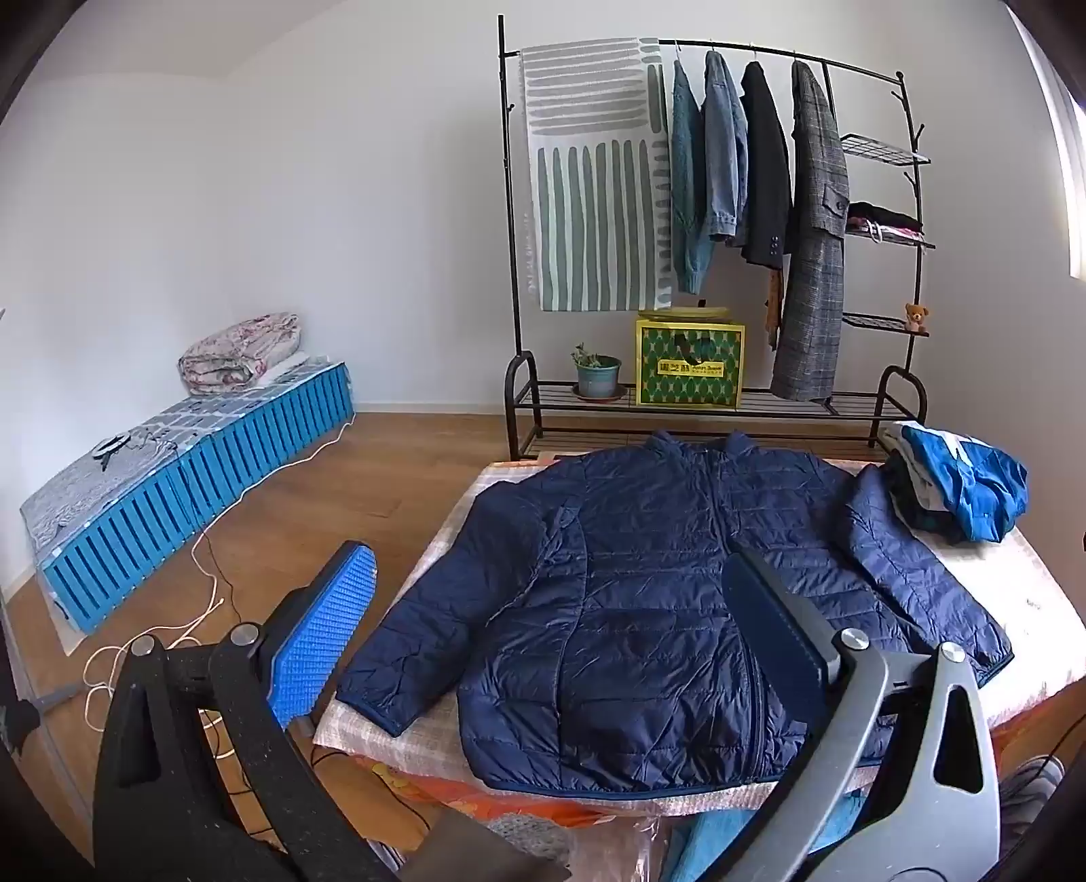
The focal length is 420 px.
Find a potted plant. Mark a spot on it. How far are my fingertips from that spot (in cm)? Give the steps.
Where the fingertips would meet: at (541, 539), depth ≈ 13.1 cm
Potted plant: at (597, 372), depth ≈ 134.9 cm
Ahead = object depth − fingertip depth = 134.9 − 13.1 = 121.8 cm
Right of the fingertips ≈ 18.1 cm
Down from the fingertips ≈ -22.3 cm
Total distance = √(ahead² + right² + down²) = √(121.8² + 18.1² + (-22.3)²) = 125.1 cm
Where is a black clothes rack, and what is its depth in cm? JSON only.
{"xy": [857, 406], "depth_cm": 145.2}
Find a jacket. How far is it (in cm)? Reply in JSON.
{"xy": [586, 641], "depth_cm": 44.1}
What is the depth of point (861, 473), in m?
0.61
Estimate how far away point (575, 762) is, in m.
0.31
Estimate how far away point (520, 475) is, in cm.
89.3
